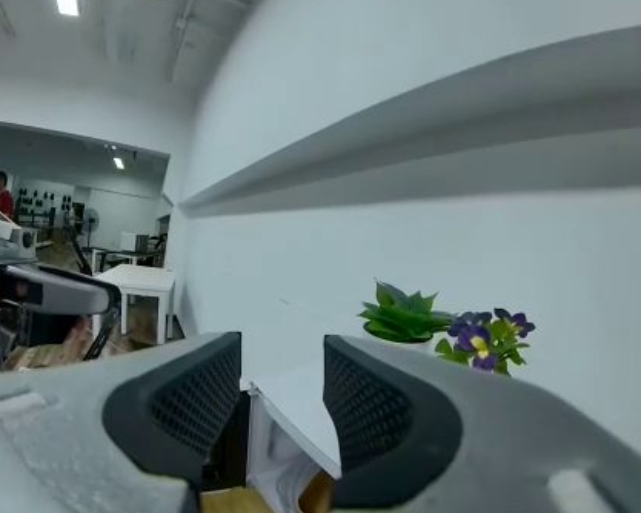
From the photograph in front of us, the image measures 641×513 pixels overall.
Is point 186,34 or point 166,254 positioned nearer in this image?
point 186,34

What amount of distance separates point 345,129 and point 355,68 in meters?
0.144

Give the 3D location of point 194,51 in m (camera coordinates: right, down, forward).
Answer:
(-1.233, -2.099, 1.611)

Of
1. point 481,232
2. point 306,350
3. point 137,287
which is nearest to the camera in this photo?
point 481,232

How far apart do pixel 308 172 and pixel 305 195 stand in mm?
85

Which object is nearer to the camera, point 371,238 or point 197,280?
point 371,238

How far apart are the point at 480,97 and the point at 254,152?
2.361ft

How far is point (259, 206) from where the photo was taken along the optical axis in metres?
1.064

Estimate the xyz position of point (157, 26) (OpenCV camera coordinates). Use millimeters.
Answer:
(-1513, -2223, 1253)

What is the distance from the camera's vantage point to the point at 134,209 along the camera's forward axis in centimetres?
357.0

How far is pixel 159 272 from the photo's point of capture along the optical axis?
190.1cm

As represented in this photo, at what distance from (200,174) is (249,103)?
2.726 feet

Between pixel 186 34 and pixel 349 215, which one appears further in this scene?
pixel 186 34

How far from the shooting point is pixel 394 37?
0.344 m

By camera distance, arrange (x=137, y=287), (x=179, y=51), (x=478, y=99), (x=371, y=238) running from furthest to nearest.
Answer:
(x=179, y=51), (x=137, y=287), (x=371, y=238), (x=478, y=99)

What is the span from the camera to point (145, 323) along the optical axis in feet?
7.202

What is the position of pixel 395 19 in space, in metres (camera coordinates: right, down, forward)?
(0.180, -0.476, 0.335)

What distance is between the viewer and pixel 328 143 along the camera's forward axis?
23.18 inches

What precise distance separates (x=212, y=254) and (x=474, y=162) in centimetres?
158.5

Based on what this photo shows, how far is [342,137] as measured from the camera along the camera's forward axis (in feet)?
1.799

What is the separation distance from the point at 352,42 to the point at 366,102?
205 millimetres

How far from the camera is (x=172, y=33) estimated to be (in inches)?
54.53

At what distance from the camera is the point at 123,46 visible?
53.85 inches
